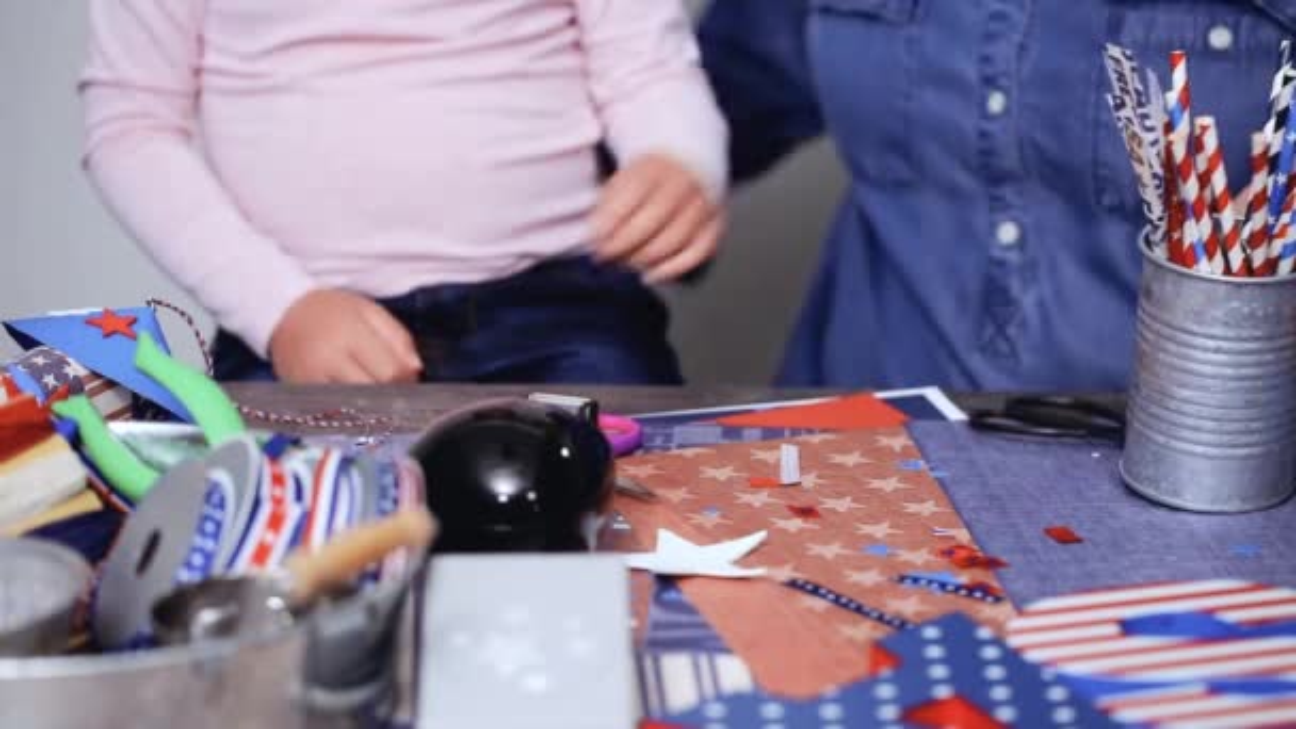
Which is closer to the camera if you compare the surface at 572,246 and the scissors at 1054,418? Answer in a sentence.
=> The scissors at 1054,418 are in front.
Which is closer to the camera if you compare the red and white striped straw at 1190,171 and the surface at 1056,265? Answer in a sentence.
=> The red and white striped straw at 1190,171 is in front.
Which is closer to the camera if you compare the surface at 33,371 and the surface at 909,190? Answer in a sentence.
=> The surface at 33,371 is in front.
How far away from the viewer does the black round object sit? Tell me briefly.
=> 112 cm, roughly.
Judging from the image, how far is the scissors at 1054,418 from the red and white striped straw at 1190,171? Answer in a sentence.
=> My estimate is 19 cm.
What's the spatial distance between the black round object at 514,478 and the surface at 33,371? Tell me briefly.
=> Close to 24 cm.
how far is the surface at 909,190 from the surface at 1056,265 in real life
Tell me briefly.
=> Close to 14 cm.
